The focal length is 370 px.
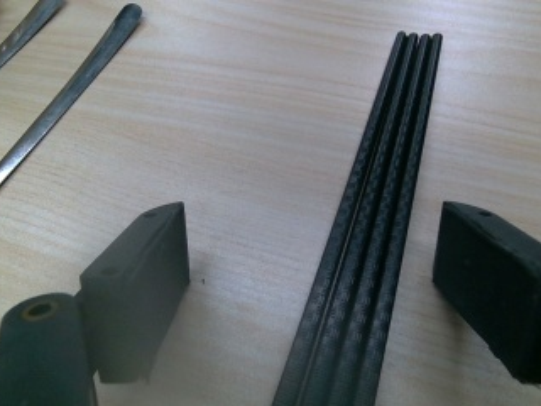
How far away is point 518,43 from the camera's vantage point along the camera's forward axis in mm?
152

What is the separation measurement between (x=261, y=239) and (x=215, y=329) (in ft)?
0.094

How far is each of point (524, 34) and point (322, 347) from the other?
0.521 feet

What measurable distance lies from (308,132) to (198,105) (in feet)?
0.141

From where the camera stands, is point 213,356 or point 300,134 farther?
point 300,134

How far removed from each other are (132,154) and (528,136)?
5.49 inches

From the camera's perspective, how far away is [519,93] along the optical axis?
0.452 feet

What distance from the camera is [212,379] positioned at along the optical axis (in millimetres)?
92

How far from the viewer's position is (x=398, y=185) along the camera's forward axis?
117 millimetres

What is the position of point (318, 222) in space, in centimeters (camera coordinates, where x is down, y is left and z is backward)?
(0.6, -1.5, -11.3)

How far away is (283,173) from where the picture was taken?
0.123m

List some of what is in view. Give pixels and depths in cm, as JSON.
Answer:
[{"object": "ridged spare chopsticks", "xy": [381, 195], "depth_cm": 11.5}]

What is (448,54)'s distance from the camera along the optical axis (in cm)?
14.9

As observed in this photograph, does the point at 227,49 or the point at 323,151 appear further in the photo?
the point at 227,49

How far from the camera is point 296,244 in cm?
11.0

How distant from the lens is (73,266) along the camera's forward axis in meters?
0.109

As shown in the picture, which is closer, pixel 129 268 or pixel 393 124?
pixel 129 268

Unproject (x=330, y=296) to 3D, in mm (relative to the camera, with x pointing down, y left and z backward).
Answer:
(26, -17, -100)
